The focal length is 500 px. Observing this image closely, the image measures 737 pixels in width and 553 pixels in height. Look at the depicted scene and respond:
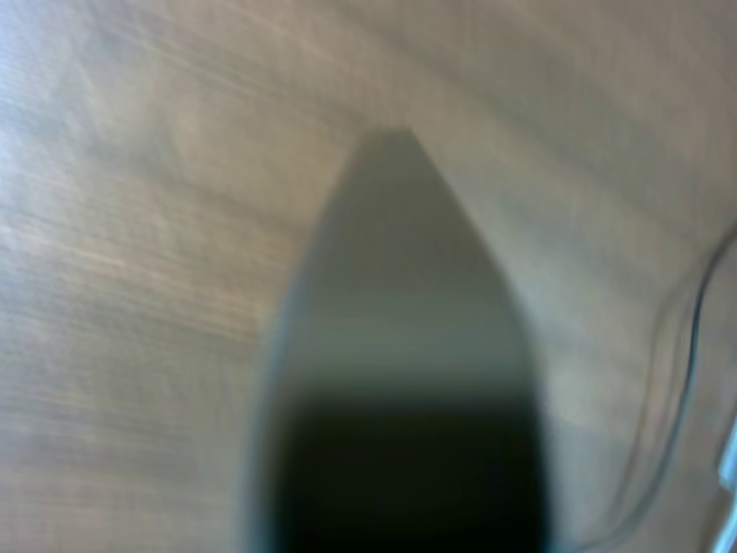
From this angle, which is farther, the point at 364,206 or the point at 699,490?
the point at 699,490

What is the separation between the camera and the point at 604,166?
0.31 meters

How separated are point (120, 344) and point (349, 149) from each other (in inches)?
5.35

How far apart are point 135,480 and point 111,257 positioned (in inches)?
4.03

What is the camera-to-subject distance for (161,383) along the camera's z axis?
0.23 m

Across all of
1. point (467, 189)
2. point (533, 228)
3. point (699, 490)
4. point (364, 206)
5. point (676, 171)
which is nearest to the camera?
point (364, 206)

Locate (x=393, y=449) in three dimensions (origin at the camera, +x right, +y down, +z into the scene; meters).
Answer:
(0.015, 0.097, 0.280)

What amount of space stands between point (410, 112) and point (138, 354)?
172mm

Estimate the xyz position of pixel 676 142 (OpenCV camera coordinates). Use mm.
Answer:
(210, -92, 330)

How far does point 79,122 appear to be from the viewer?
19.9 cm

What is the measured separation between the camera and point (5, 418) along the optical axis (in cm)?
20.6

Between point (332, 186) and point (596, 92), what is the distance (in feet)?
0.58

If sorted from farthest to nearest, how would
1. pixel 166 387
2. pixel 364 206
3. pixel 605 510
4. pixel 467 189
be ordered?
pixel 605 510
pixel 467 189
pixel 364 206
pixel 166 387

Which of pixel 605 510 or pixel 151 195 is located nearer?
pixel 151 195

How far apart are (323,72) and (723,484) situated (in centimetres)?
47.2

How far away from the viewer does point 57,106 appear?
0.20 m

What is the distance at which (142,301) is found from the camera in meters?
0.22

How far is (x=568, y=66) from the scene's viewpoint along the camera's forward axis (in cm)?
28.6

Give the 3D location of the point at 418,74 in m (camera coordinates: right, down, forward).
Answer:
(0.025, -0.102, 0.251)

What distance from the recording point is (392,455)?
0.28 metres

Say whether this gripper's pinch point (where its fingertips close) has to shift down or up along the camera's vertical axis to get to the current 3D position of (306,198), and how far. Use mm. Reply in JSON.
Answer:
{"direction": "up", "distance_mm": 71}

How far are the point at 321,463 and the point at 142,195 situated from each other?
0.16 m

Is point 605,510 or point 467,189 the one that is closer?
point 467,189

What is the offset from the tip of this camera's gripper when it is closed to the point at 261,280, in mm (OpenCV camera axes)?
(-53, -32, 142)

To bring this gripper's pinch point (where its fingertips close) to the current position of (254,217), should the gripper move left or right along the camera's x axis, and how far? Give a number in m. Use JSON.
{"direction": "left", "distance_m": 0.055}

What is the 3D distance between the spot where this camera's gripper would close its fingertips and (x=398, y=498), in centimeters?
21.3

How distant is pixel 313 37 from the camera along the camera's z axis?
8.99 inches
